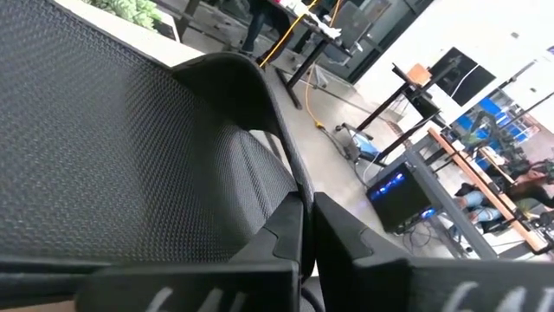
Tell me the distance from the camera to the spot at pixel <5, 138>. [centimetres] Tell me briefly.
9.9 cm.

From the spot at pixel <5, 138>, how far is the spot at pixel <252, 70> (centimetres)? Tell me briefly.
Best guess: 10.5 cm.

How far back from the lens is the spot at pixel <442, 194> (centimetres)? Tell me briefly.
Looks like 253.4 cm.

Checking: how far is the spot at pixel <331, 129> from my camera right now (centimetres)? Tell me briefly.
It's about 341.5 cm away.

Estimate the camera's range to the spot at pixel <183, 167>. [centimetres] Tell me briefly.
Close to 14.7 cm.

